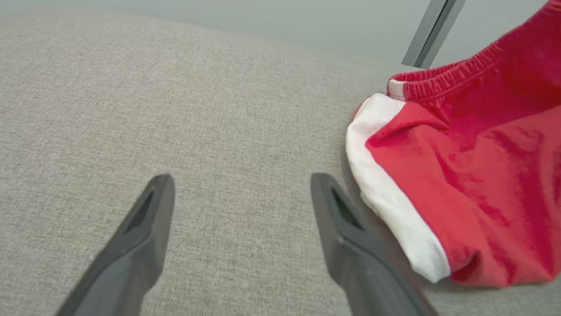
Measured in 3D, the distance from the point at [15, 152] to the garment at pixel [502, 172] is 12 in.
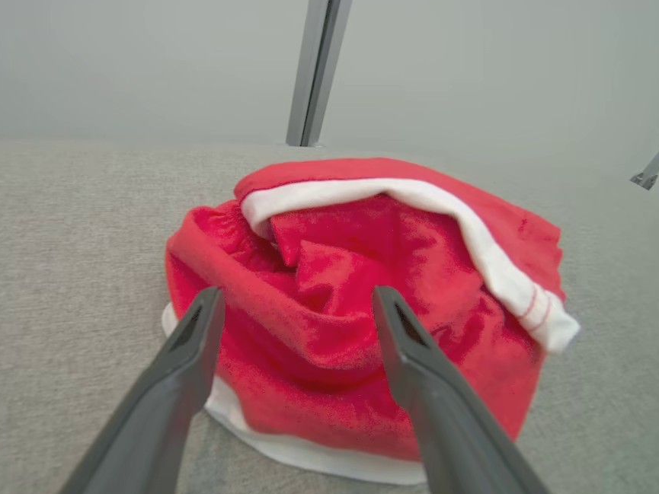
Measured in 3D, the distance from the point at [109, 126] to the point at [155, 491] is 22 in.
